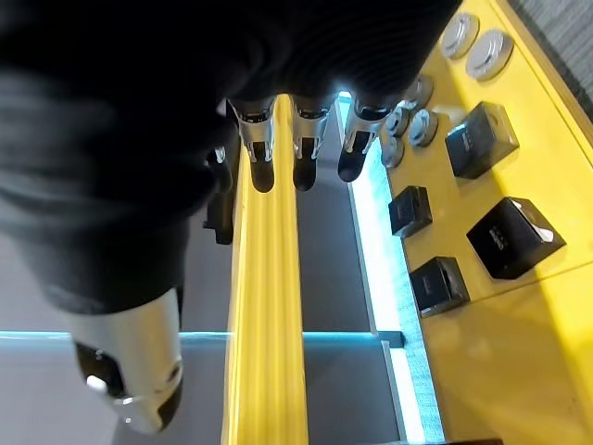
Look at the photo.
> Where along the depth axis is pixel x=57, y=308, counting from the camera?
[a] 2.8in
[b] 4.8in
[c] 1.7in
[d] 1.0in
a
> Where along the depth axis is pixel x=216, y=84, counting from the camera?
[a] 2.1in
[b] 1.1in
a
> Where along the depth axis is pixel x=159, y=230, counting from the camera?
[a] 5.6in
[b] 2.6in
b
